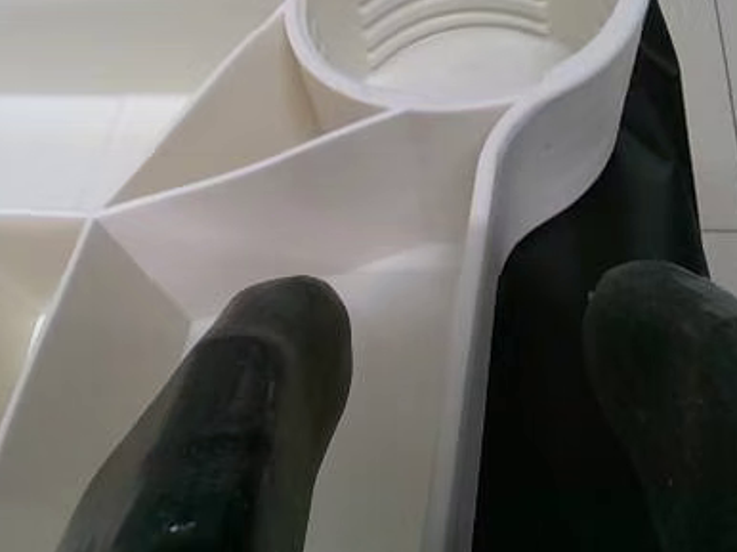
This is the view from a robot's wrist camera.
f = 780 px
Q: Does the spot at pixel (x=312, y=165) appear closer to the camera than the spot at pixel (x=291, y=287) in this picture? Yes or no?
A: No
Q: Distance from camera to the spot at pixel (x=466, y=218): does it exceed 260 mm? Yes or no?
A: No
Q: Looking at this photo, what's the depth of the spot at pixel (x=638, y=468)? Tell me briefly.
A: That's 88 mm.
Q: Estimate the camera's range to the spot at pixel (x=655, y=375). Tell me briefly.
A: Estimated at 81 mm.
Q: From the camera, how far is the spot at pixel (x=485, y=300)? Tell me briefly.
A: Approximately 92 mm.
